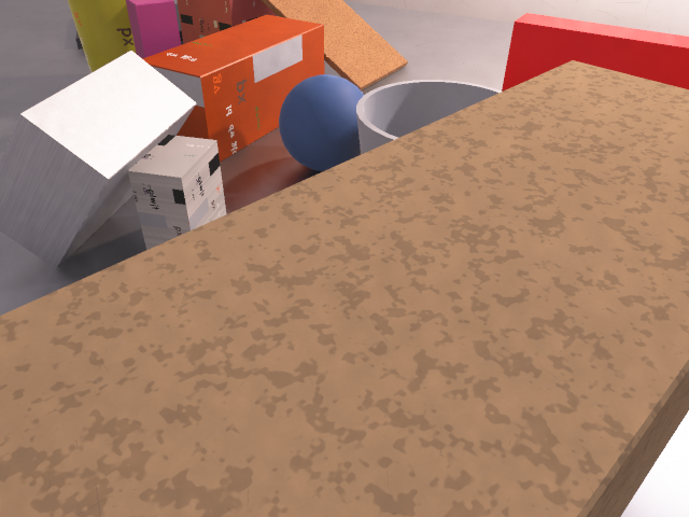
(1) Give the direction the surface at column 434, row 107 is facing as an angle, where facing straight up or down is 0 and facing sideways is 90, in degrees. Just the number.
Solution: 82
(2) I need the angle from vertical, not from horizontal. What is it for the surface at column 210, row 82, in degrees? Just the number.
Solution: 0
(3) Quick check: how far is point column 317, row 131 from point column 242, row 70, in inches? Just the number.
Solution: 3.5
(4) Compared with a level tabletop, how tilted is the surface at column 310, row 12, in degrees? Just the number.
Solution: 31
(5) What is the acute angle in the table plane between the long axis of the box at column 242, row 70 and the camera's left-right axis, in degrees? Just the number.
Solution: 60
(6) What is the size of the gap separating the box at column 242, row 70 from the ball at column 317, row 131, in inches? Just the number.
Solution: 1.5
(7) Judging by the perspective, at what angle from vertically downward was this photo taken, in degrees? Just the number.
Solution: 53
